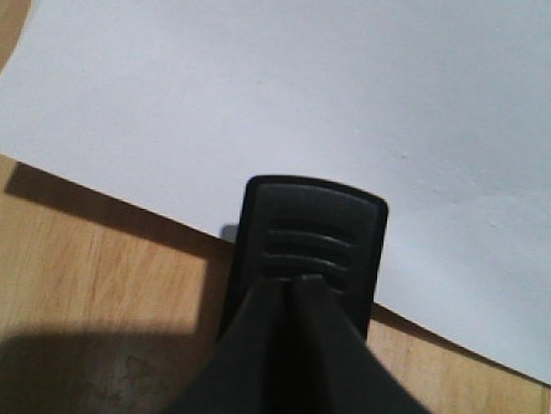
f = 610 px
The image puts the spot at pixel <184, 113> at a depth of 22.0cm.
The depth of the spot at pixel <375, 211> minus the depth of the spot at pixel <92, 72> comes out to -9.2cm.
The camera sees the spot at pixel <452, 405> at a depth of 21.1cm.
